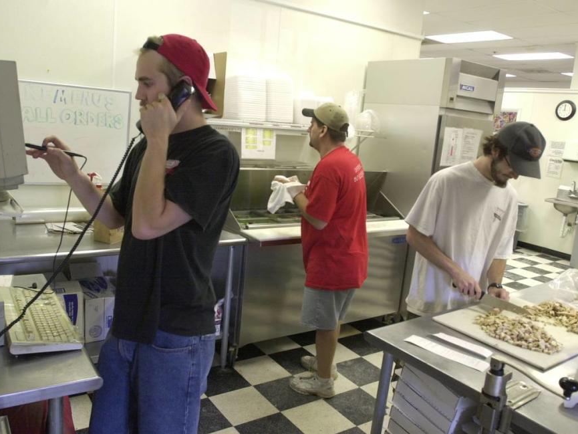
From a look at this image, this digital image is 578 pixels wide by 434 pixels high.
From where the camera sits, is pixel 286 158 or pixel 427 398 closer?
pixel 427 398

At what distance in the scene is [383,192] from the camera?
4003 mm

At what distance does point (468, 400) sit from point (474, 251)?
84cm

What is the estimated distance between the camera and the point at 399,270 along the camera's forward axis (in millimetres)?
3723

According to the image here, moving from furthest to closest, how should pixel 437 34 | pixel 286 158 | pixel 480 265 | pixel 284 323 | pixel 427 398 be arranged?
pixel 437 34 → pixel 286 158 → pixel 284 323 → pixel 480 265 → pixel 427 398

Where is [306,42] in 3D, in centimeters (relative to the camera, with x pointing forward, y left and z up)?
(365, -13, 132)

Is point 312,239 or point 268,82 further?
point 268,82

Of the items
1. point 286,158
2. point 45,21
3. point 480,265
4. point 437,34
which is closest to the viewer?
point 480,265

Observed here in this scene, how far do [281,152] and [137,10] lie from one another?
1.40 m

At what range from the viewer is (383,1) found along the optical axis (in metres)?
4.04

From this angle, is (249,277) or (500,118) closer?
(249,277)

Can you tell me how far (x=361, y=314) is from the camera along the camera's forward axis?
3.59 m

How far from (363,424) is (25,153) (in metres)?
2.07

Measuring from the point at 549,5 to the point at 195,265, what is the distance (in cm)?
527

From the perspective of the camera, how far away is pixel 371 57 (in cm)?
407

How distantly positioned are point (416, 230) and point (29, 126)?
2133mm

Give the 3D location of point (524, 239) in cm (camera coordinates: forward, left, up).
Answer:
(698, -338, -32)

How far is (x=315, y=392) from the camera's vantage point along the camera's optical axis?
8.95 ft

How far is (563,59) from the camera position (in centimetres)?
823

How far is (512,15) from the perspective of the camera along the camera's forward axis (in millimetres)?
5502

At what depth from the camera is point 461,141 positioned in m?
3.73

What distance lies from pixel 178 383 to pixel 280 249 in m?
1.78

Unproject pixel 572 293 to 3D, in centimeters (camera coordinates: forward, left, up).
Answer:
(222, -129, -35)
